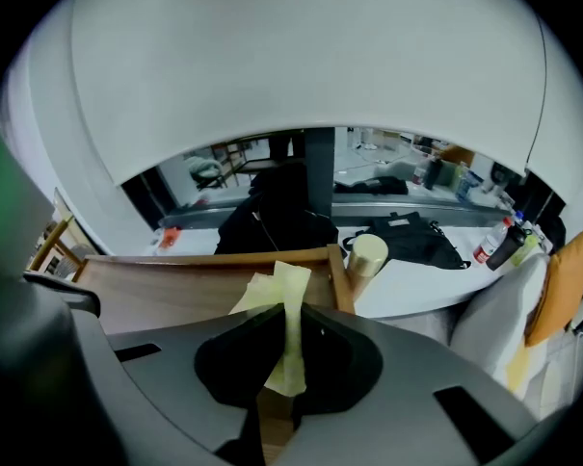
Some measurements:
the surface at (321, 323) vs the yellow cloth at (271, 289), which is further away
(A) the surface at (321, 323)
(B) the yellow cloth at (271, 289)
(B)
Who is nearer to the camera, the surface at (373, 208) or the surface at (256, 289)?
(A) the surface at (373, 208)
(B) the surface at (256, 289)
(B)
Depth reading at the surface at (368, 224)?
(A) 0.506 m
(B) 0.145 m
(C) 0.944 m
(D) 0.271 m
(A)
Taking the surface at (343, 236) as the reference, how far behind it is the surface at (240, 202) in depth?
(A) 0.204 m
(B) 0.301 m
(A)
Depth to the surface at (312, 162), please.
(A) 0.221 m
(B) 0.351 m
(C) 0.556 m
(D) 0.880 m
(B)
